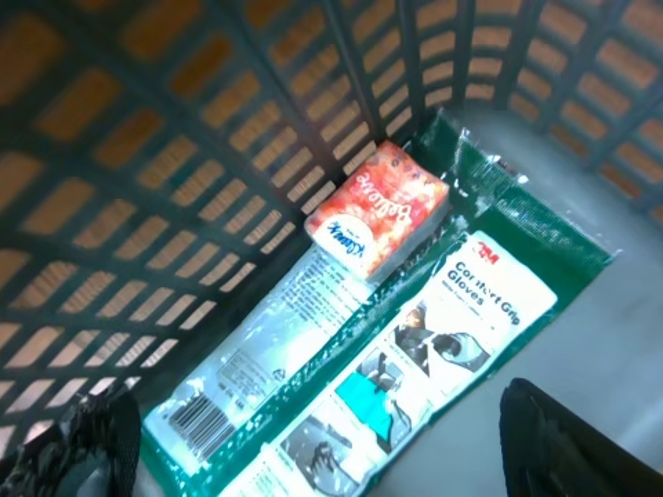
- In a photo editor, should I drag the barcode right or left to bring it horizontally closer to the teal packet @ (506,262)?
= right
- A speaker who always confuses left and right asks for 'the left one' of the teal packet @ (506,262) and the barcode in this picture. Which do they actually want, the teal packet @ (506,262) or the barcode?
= the teal packet
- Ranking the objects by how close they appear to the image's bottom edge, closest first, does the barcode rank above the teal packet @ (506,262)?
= yes
